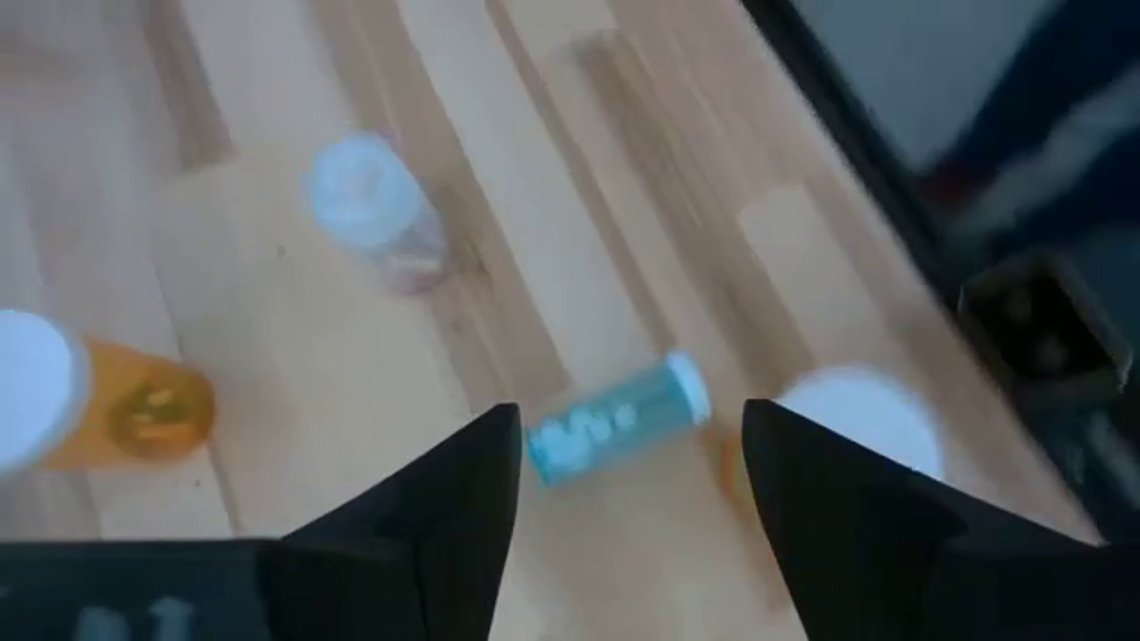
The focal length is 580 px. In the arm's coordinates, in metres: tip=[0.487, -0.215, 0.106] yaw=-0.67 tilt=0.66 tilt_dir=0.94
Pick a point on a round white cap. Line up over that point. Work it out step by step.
Round white cap: at (848, 397)
Going straight down, the gripper lands at: (614, 468)
Gap right in the picture ~ 0.058 m
Gap up in the picture ~ 0.013 m
Picture right, in the arm's axes = (cos(yaw), sin(yaw)) = (cos(-0.67), sin(-0.67)) = (0.784, -0.621)
Picture up, in the arm's axes = (-sin(yaw), cos(yaw)) = (0.621, 0.784)
Move = gap right * picture right + gap up * picture up = 0.058 * (0.784, -0.621) + 0.013 * (0.621, 0.784) = (0.054, -0.026) m
Goal = tip + move = (0.487, -0.215) + (0.054, -0.026) = (0.541, -0.241) m
Length of the move = sqrt(0.054**2 + (-0.026)**2) = 0.060 m
Lined up before moving (within 0.02 m)? 0.060 >= 0.02, so no
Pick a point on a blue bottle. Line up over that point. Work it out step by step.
Blue bottle: at (651, 406)
Going straight down, the gripper lands at: (614, 468)
Gap right in the picture ~ 0.012 m
Gap up in the picture ~ 0.019 m
Picture right, in the arm's axes = (cos(yaw), sin(yaw)) = (cos(-0.67), sin(-0.67)) = (0.784, -0.621)
Picture up, in the arm's axes = (-sin(yaw), cos(yaw)) = (0.621, 0.784)
Move = gap right * picture right + gap up * picture up = 0.012 * (0.784, -0.621) + 0.019 * (0.621, 0.784) = (0.021, 0.007) m
Goal = tip + move = (0.487, -0.215) + (0.021, 0.007) = (0.508, -0.208) m
Length of the move = sqrt(0.021**2 + 0.007**2) = 0.022 m
Lined up before moving (within 0.02 m)? 0.022 >= 0.02, so no
